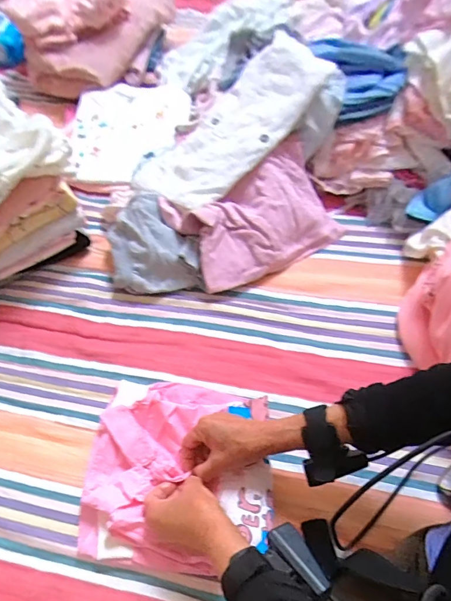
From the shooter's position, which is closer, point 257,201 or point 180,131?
point 257,201

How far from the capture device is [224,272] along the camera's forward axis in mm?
657

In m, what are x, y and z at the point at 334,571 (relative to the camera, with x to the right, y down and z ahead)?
(0.107, 0.259, 0.346)

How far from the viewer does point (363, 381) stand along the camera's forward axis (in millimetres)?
576

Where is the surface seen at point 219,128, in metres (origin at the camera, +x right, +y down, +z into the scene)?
(-0.016, -0.279, 0.758)

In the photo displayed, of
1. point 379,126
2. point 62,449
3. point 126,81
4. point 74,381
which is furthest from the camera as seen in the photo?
point 126,81

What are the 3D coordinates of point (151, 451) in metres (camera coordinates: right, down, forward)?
(-0.095, 0.195, 0.472)

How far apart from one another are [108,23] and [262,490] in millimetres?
993

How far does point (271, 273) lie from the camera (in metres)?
0.680

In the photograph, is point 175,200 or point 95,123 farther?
point 95,123

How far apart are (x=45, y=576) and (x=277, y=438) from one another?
31.4cm

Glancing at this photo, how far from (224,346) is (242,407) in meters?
0.110

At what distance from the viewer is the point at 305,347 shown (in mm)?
607

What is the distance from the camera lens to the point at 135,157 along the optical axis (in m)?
0.834

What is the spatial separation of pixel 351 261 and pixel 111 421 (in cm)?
47.8

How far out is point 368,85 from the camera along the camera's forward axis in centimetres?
77.7

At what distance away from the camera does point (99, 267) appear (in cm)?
69.1

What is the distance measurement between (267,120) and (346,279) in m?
0.289

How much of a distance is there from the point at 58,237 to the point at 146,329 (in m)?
0.211

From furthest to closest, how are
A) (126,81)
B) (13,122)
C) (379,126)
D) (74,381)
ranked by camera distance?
(126,81) → (379,126) → (13,122) → (74,381)

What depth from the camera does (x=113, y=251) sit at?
0.675m

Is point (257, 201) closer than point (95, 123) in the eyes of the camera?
Yes

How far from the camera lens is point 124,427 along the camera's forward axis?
0.482m
